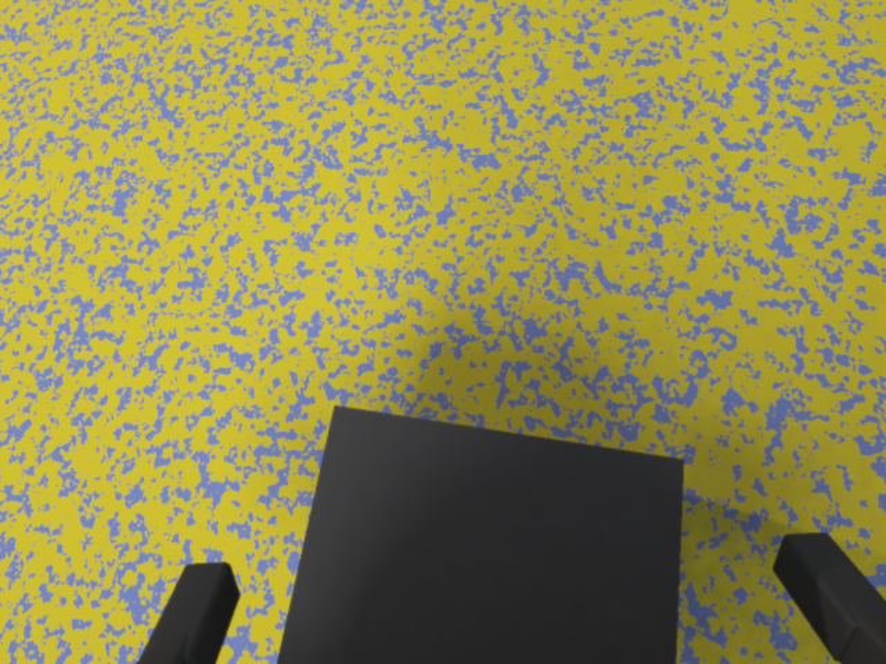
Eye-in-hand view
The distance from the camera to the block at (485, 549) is 8.8 centimetres.
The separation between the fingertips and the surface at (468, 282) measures 9.2 centimetres.
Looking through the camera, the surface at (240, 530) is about 15.5 centimetres away.
